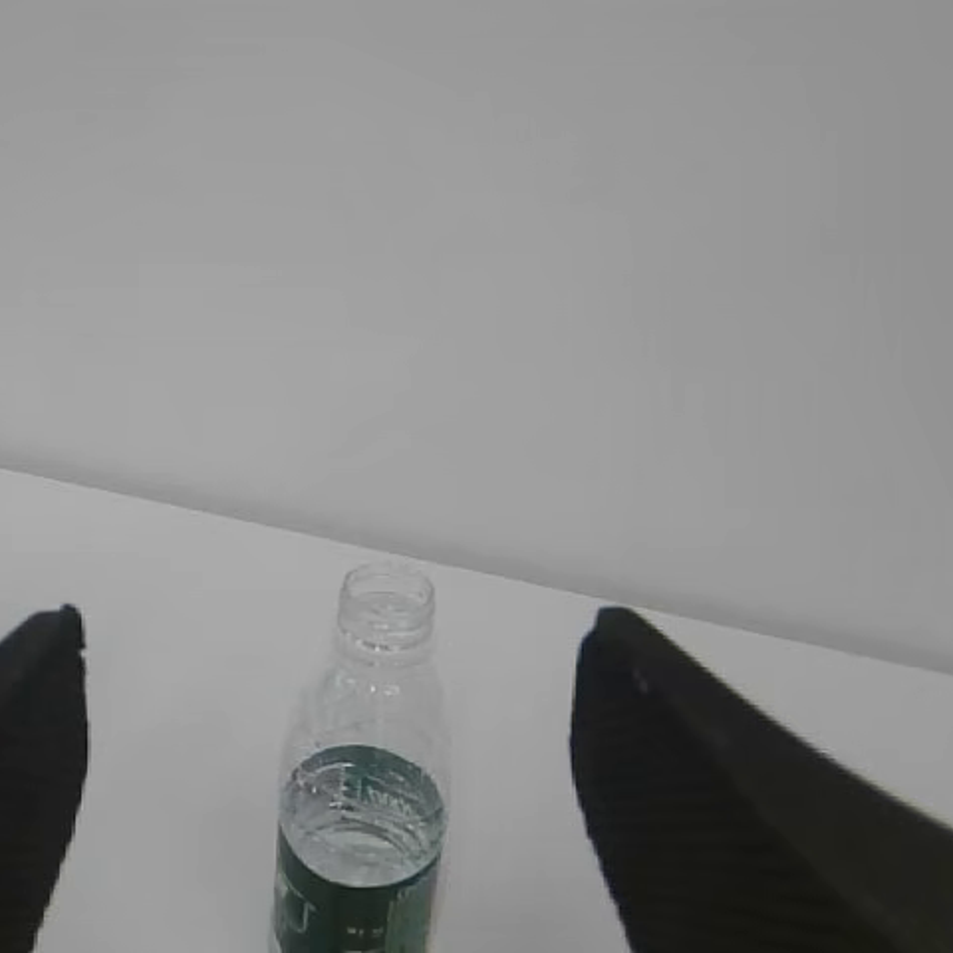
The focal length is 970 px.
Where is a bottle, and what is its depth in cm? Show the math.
Position in the image: (366, 815)
Opposite edges: (285, 754), (447, 761)
Apparent span = sqrt((447 - 285)**2 + (761 - 754)**2) = 162 px
Real span ~ 5.5 cm
Distance from the camera = focal length * real span / apparent span = 970 * 5.5 / 162 = 32.9 cm
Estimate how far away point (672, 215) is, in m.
0.507
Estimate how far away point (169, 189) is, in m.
0.587
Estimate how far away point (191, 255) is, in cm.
60.3
